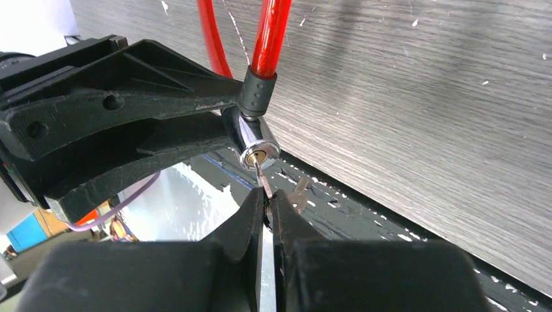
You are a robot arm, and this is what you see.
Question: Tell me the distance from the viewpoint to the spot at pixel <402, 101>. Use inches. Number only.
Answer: 7.0

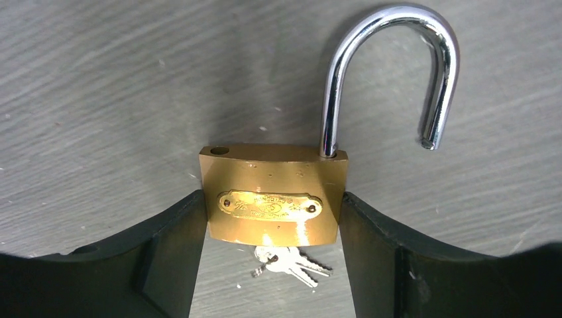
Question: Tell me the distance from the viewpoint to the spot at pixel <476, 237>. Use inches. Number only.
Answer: 6.5

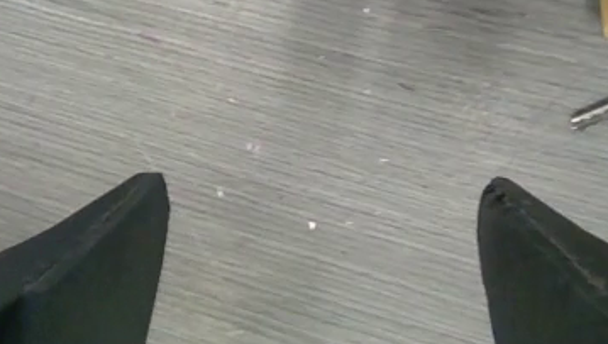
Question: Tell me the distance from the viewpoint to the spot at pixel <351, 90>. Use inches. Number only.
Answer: 9.0

